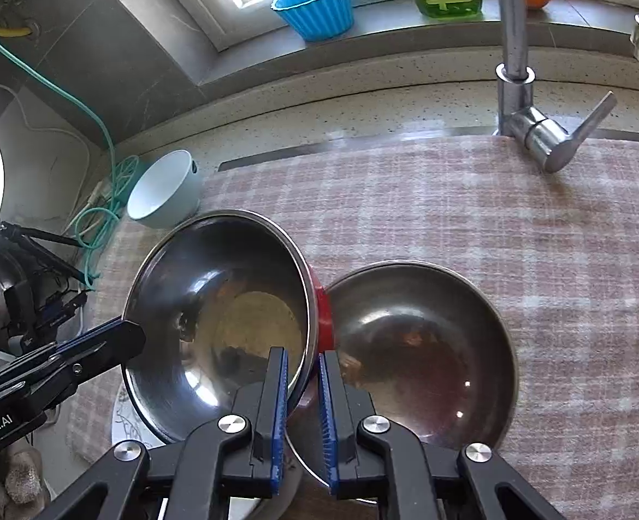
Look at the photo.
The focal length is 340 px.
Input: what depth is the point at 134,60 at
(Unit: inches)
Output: 16.5
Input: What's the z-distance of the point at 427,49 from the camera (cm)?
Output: 36.2
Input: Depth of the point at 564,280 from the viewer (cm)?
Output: 21.6
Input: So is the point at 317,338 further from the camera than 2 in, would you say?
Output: yep
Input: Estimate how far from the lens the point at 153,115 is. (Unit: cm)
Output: 54.8
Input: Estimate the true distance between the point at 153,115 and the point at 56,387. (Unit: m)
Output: 0.591
